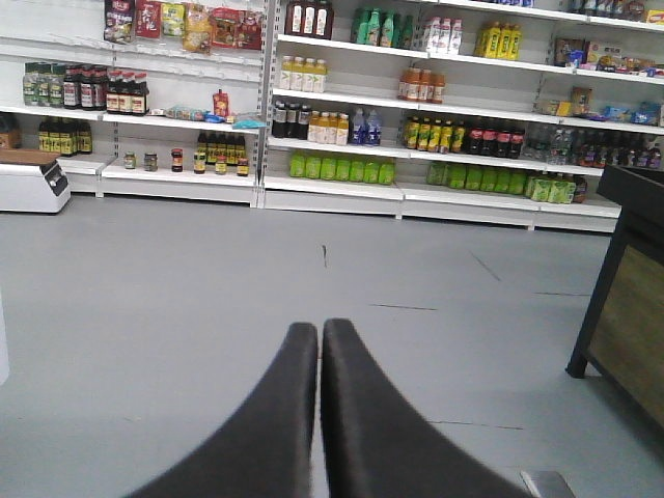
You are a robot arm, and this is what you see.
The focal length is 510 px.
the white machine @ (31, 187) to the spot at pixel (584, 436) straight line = 2.60 m
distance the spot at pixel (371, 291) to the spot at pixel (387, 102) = 1.33 m
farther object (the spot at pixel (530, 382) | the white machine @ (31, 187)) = the white machine @ (31, 187)
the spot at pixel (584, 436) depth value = 1.53 m
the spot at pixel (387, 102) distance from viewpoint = 3.08 m
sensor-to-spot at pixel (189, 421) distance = 1.39 m
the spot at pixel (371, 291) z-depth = 2.26 m
